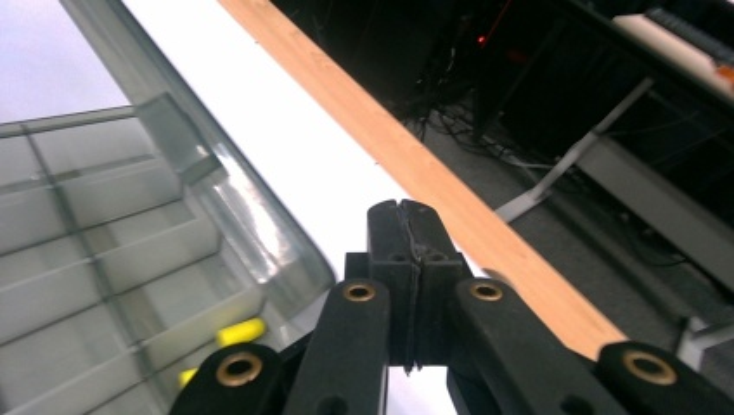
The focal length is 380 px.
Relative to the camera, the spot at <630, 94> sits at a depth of 4.0 feet.
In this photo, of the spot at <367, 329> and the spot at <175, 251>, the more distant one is the spot at <175, 251>.
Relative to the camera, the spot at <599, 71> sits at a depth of 5.0 feet.
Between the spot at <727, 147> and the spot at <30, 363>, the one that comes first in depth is the spot at <30, 363>.
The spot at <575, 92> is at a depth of 5.3 feet.
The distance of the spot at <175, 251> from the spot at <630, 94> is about 4.8 feet.
